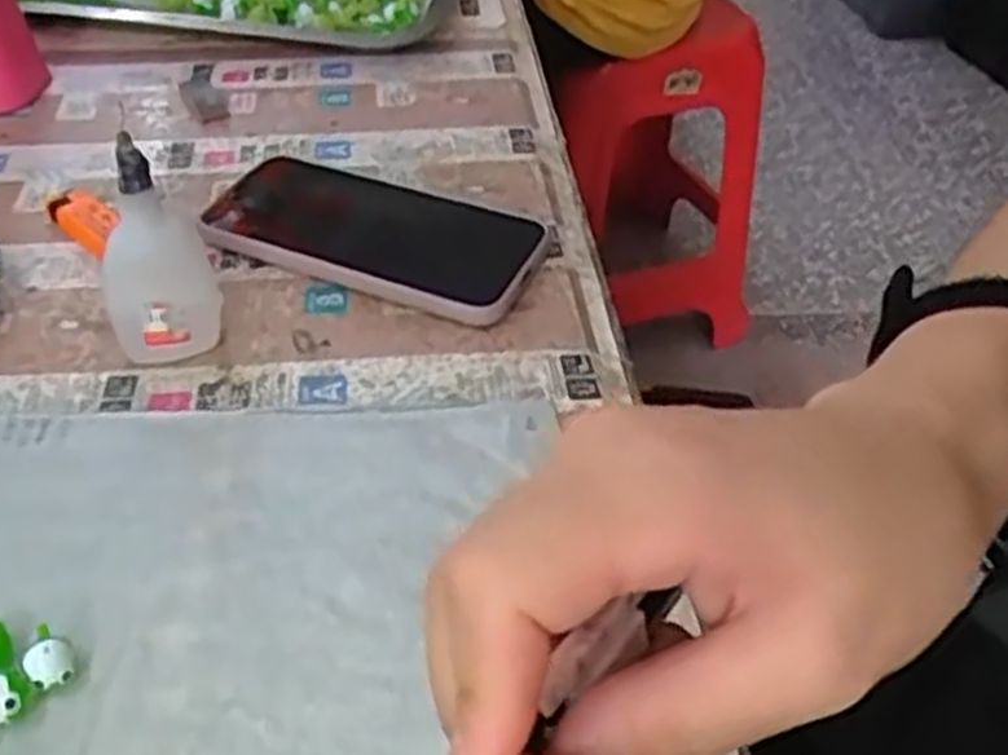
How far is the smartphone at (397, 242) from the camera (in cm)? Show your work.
Edges: (214, 200), (526, 280)
True size across the view: about 15.6 cm
Apparent size = sqrt((526 - 214)^2 + (280 - 200)^2) = 322 px
Focal length: about 1010 px
Distance = focal length * true size / apparent size = 1010 * 15.6 / 322 = 48.9 cm
